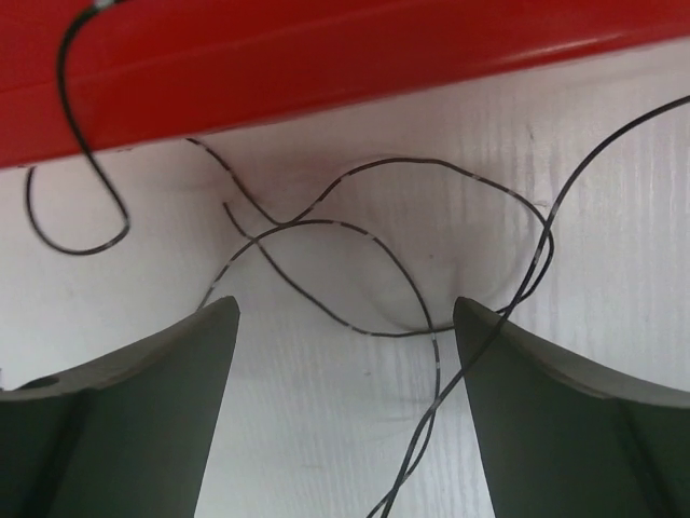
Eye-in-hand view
Query: How far away from the viewer does pixel (191, 300) sit in m? Tell me briefly.
Result: Approximately 0.173 meters.
Query: How far away from the viewer does pixel (370, 257) sit in m? Tell me briefly.
Result: Approximately 0.158 meters.
Query: How far away from the viewer does pixel (593, 490) sit in m? Tell me briefly.
Result: Approximately 0.068 meters.
Query: How far away from the viewer does pixel (439, 390) sit in m? Tell me briefly.
Result: Approximately 0.168 meters.
